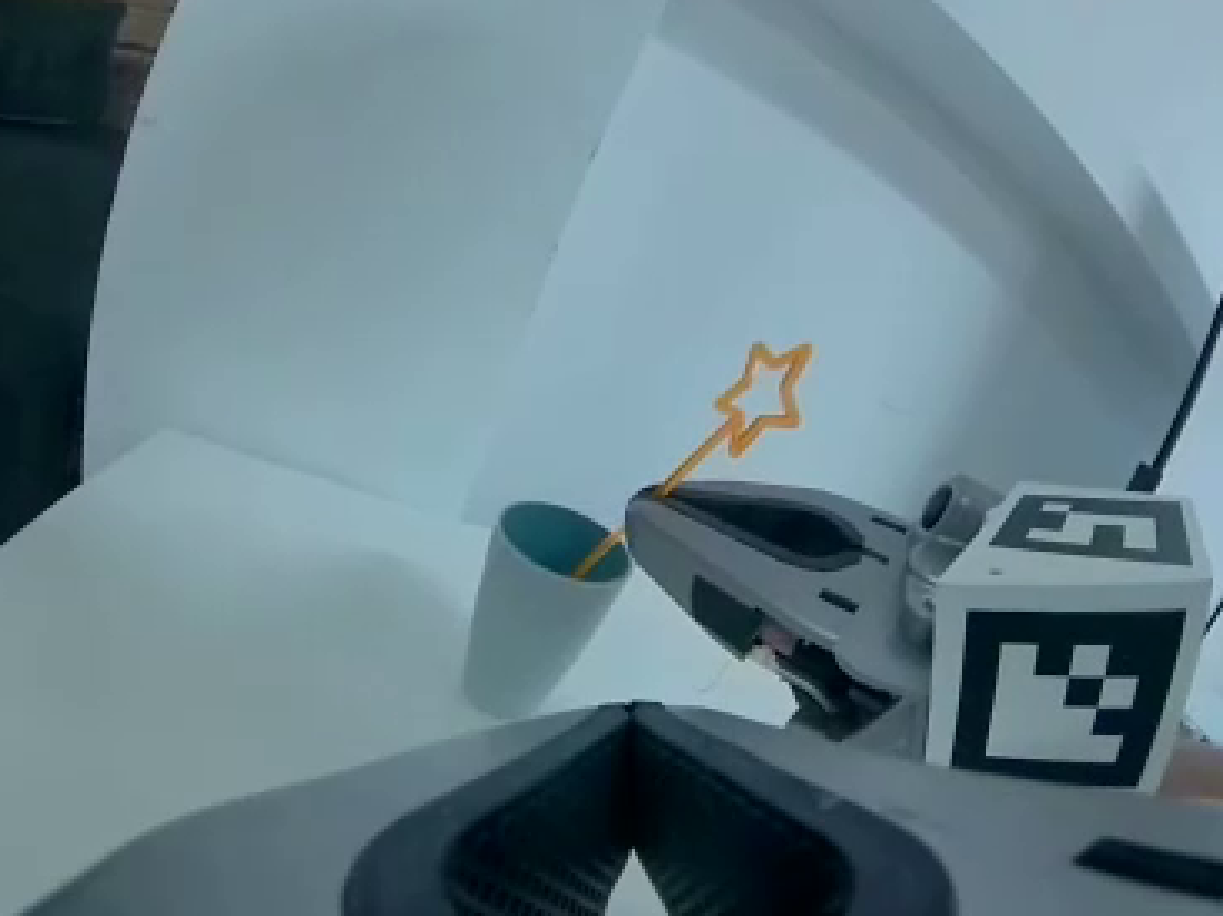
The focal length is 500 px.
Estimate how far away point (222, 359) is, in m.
0.372
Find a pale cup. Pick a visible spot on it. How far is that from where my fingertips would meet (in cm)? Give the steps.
Where the fingertips would meet: at (651, 697), depth: about 11.0 cm
Pale cup: at (536, 610), depth: about 25.0 cm
Ahead = object depth - fingertip depth = 25.0 - 11.0 = 14.0 cm
Right of the fingertips: about -4.9 cm
Down from the fingertips: about 2.0 cm
Total distance = sqrt(ahead^2 + right^2 + down^2) = sqrt(14.0^2 + (-4.9)^2 + 2.0^2) = 15.0 cm
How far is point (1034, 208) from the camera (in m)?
0.626
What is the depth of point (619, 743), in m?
0.095
